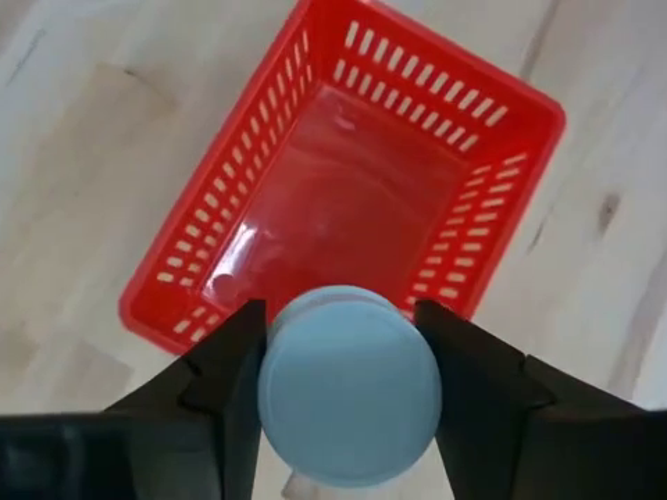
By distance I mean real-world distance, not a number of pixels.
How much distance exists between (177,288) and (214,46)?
12.8 centimetres

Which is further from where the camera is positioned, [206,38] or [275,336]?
[206,38]

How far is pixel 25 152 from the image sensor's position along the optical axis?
213 millimetres

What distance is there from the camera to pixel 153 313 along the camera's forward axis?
6.77 inches

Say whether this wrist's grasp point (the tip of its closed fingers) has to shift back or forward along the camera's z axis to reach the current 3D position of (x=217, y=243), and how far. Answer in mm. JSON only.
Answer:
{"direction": "forward", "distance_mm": 99}

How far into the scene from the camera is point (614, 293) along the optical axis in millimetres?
238

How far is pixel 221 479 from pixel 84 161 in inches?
7.95

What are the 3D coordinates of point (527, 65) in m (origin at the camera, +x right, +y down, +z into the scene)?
(0.103, -0.098, 0.245)

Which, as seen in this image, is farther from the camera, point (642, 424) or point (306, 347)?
point (306, 347)

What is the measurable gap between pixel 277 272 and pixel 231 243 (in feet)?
0.086

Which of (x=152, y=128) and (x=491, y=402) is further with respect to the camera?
(x=152, y=128)

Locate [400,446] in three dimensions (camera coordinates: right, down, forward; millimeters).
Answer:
(13, 38, 88)

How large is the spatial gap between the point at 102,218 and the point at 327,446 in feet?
0.587

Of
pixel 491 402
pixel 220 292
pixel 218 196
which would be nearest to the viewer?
pixel 491 402

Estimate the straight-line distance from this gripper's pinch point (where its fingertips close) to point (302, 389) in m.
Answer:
0.026

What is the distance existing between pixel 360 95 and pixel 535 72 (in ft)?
0.322

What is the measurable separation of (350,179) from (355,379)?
148mm

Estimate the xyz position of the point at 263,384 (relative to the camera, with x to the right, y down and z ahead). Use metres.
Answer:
(-0.014, 0.026, 0.088)

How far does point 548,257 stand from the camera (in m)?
0.236

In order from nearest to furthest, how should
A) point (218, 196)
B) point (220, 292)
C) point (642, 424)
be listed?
point (642, 424) → point (218, 196) → point (220, 292)

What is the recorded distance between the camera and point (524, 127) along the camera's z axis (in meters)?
0.193

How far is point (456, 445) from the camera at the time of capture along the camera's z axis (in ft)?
0.279

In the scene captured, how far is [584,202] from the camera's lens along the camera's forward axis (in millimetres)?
242

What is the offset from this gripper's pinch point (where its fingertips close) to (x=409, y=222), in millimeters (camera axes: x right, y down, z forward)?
(33, -32, 115)

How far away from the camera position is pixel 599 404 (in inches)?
2.47

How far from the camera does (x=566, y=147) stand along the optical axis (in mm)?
243

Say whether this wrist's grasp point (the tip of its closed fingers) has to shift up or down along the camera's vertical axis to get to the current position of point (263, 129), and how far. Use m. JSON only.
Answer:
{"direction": "up", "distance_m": 0.071}
